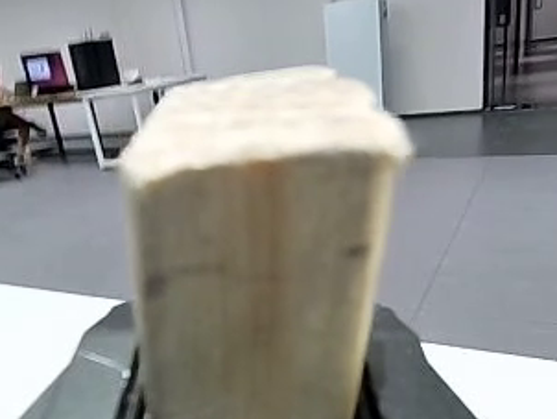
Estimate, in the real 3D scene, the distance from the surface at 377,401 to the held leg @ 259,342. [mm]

Around 16 millimetres, point to point.

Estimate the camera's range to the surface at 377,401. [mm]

Close to 62 millimetres.

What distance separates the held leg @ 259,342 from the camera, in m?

I'd estimate 0.058 metres.

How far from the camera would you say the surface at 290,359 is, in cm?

Roughly 5.9 centimetres from the viewpoint.

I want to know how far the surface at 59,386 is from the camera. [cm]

6.1 centimetres or so.

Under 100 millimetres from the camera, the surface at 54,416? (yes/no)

yes

